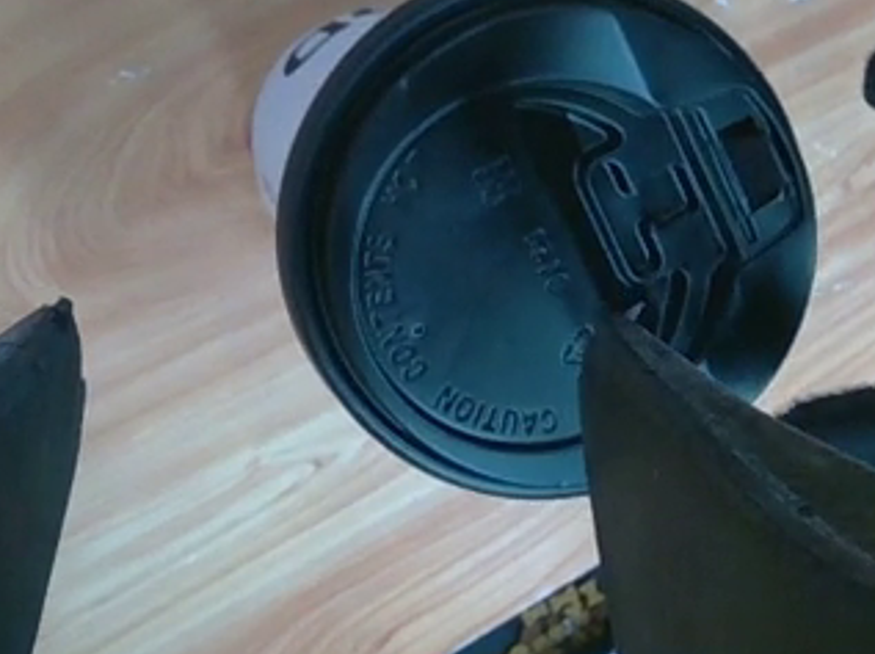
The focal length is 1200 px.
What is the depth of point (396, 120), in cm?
18.2
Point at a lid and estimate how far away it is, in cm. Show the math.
Pixel: (506, 224)
Edge pixels: (294, 318), (792, 139)
Size in the image = sqrt((792 - 294)^2 + (318 - 139)^2) = 529 px
Real size ≈ 8.5 cm
Depth = focal length * real size / size in the image = 1200 * 8.5 / 529 = 19.3 cm
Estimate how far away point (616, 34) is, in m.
0.18
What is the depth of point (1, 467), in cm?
11.0
